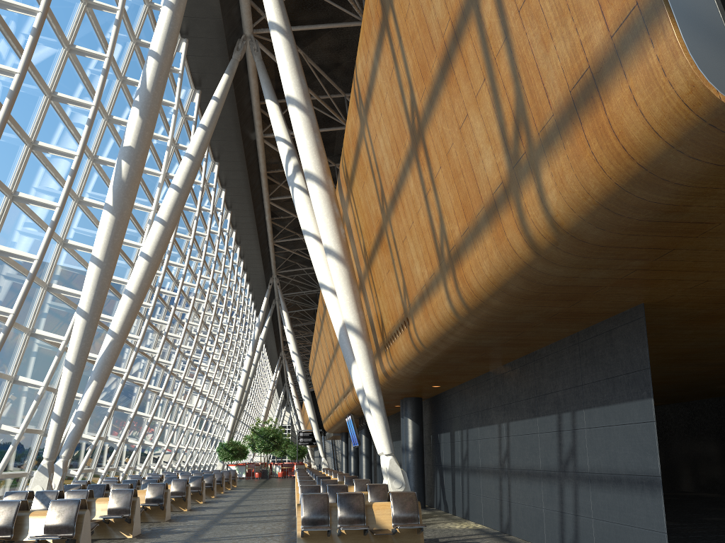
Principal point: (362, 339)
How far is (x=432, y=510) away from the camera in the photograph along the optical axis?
1652 centimetres

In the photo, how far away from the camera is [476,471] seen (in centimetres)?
1318

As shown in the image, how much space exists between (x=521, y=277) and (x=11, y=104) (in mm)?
8323

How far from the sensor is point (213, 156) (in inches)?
1044

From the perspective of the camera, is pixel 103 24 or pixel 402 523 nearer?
pixel 402 523

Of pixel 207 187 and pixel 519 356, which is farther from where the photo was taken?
pixel 207 187

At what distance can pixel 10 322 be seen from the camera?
1158 cm

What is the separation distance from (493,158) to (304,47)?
20965 mm

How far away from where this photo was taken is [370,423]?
15.2m

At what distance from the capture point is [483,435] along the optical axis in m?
12.7

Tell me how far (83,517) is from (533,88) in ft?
26.2

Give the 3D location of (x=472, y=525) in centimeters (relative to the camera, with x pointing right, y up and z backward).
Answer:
(224, -380, -1271)

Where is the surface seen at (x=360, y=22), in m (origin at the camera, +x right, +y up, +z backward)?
(-0.08, 10.33, -20.32)

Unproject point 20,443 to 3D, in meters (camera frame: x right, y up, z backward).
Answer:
(-8.43, -2.58, -15.37)

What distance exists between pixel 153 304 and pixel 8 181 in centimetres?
829

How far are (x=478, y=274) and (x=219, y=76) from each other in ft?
56.9

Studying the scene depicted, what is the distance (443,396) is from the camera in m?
16.1

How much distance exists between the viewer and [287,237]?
145 ft

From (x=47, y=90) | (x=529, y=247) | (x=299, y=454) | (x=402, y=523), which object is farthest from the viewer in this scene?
(x=299, y=454)

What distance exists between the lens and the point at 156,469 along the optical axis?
29.4 metres

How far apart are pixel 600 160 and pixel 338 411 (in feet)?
80.4

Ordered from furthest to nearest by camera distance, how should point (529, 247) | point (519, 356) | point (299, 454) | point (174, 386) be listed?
point (299, 454)
point (174, 386)
point (519, 356)
point (529, 247)

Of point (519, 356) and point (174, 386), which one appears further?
point (174, 386)
